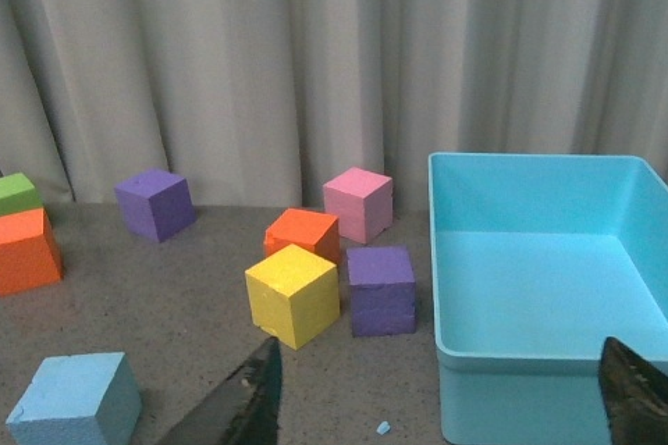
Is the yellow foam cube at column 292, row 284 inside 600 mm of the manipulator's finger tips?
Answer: Yes.
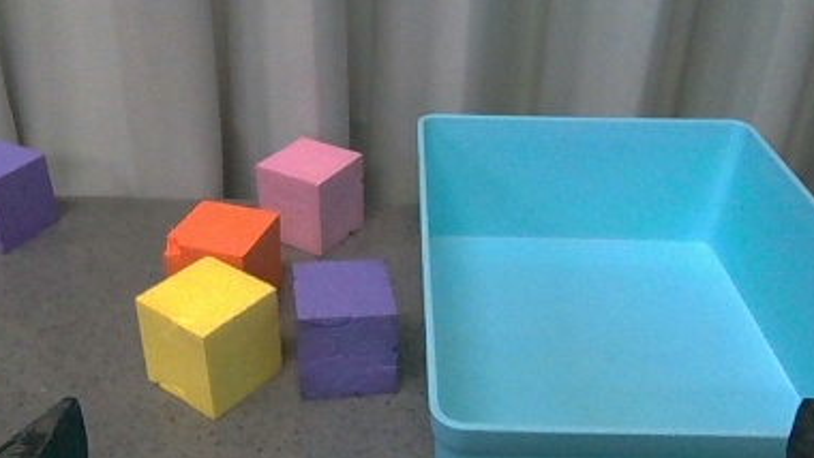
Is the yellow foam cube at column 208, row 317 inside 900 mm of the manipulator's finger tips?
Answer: Yes.
